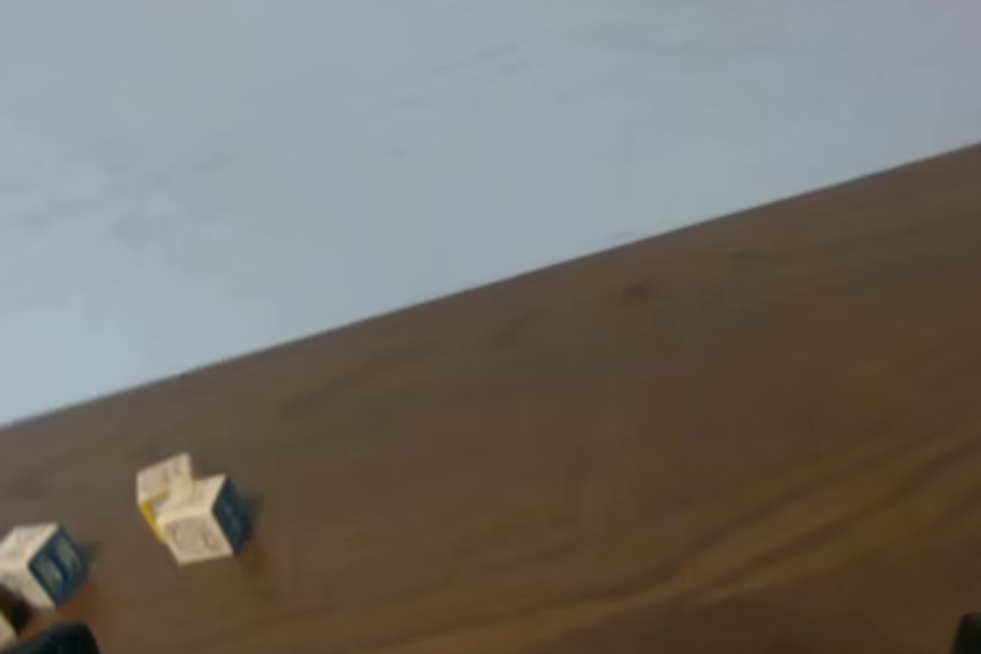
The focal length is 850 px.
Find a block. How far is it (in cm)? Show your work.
Location: (35, 563)
Opposite edges: (7, 536), (67, 595)
Apparent size = sqrt((67 - 7)^2 + (595 - 536)^2) = 84 px
Real size: about 4.3 cm
Distance = focal length * real size / apparent size = 850 * 4.3 / 84 = 43.5 cm
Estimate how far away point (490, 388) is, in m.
0.490
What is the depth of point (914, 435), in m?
0.363
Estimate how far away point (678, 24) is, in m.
0.543
